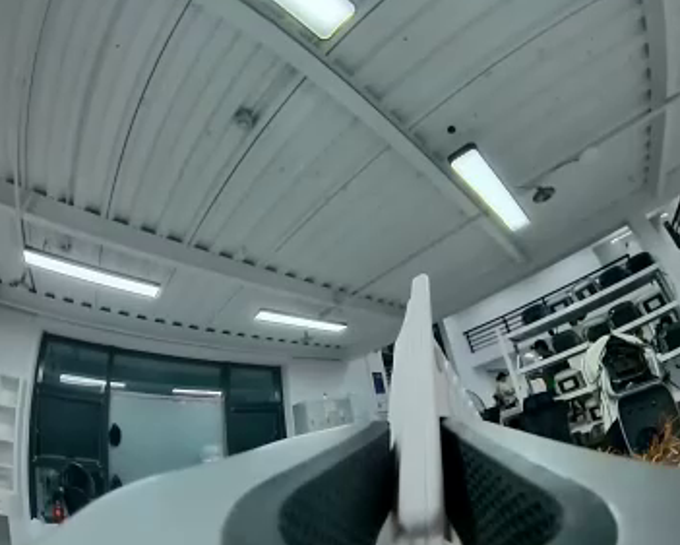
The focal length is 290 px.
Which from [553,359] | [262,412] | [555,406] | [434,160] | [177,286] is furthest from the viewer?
[262,412]

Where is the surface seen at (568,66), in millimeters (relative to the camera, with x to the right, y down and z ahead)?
(1386, -1372, 1288)

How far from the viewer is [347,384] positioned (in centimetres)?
478.0

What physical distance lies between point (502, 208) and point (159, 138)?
238.1cm

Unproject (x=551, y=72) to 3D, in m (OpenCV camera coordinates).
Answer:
(1.273, -1.321, 1.346)

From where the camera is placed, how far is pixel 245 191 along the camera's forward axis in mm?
2092

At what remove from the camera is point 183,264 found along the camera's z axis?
2412mm

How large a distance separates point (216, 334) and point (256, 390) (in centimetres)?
102.4

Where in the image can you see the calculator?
(415, 396)

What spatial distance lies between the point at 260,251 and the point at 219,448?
284.5 centimetres

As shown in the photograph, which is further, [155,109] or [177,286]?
[177,286]

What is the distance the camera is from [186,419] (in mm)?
3553

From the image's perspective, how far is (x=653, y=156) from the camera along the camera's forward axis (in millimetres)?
1731

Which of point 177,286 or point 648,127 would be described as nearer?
point 648,127

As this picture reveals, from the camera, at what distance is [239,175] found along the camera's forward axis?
77.79 inches

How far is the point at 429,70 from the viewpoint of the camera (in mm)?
1419

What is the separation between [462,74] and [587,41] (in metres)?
0.890

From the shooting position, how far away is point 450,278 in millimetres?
3513
